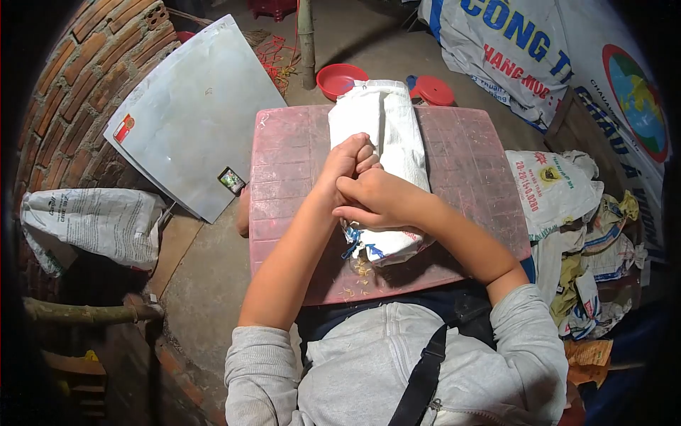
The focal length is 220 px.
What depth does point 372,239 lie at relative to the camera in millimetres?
302

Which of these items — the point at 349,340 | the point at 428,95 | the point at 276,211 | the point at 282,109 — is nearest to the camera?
the point at 349,340

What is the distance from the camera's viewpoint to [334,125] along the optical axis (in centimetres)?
38.0

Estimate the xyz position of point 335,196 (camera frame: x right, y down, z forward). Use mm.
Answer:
(-13, -22, 307)

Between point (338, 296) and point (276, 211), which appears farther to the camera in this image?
point (276, 211)

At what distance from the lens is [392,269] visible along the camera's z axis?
0.36m

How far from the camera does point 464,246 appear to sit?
0.29 m

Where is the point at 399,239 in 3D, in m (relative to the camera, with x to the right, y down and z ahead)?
(0.076, 0.038, 0.297)

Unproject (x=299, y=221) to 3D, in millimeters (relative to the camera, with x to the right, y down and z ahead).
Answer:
(-64, 14, 298)

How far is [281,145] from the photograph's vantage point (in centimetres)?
41.4

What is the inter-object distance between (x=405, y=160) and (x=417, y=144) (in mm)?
59

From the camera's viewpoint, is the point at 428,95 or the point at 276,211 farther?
the point at 428,95

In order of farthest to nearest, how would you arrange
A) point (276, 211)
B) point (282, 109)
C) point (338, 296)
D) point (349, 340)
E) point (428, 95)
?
point (428, 95) > point (282, 109) > point (276, 211) > point (338, 296) > point (349, 340)

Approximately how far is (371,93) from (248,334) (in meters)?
0.45

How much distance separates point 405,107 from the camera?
39.0cm

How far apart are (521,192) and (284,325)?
1144 mm

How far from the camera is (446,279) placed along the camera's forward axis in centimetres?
36.0

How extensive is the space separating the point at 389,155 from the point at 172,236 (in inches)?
39.38

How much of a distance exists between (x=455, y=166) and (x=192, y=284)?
3.378 ft

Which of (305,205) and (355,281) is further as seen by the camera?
(355,281)

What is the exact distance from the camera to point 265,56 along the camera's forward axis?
104.8 centimetres

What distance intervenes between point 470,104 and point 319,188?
4.665 ft

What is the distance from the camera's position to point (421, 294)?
0.38 metres
